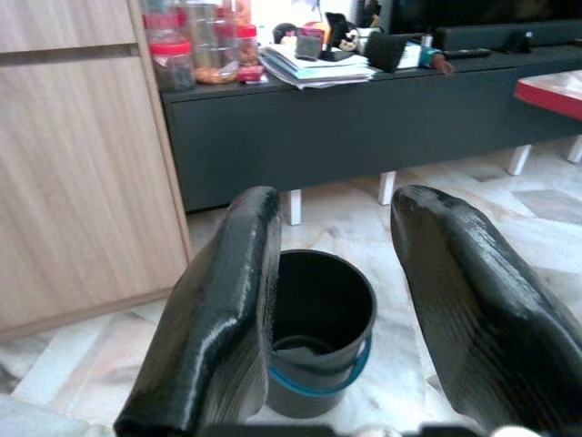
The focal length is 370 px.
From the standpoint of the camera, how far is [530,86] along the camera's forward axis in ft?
1.472

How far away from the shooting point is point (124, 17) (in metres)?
0.649

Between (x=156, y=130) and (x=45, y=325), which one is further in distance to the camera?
(x=45, y=325)

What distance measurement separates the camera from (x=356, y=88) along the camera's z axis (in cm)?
104.7

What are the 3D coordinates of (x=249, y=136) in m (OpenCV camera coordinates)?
(-0.111, -0.213, 1.021)

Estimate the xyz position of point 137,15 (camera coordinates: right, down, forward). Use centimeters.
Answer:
(-27.0, -34.9, 65.5)

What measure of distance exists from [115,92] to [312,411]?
2.511 feet

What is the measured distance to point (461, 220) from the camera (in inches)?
2.75

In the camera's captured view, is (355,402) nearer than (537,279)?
No

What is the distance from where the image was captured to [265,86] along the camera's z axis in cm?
97.1

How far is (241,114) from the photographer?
3.214 feet

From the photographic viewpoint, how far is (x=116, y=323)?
1.019m

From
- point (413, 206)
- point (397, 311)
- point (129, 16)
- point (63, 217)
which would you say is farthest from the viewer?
point (397, 311)

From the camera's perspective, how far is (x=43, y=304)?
0.906m

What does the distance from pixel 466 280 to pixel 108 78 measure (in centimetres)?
77.8

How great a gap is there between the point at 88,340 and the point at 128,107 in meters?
0.633

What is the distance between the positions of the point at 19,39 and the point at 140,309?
0.716 meters

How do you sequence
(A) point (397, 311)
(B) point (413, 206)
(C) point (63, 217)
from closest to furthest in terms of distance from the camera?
(B) point (413, 206) < (C) point (63, 217) < (A) point (397, 311)

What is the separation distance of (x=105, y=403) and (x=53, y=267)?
0.337 m

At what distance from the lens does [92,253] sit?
34.53 inches

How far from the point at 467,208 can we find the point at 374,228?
132.4cm

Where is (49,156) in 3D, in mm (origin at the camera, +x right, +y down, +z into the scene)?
(-476, -113, 731)

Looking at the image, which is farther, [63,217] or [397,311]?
[397,311]
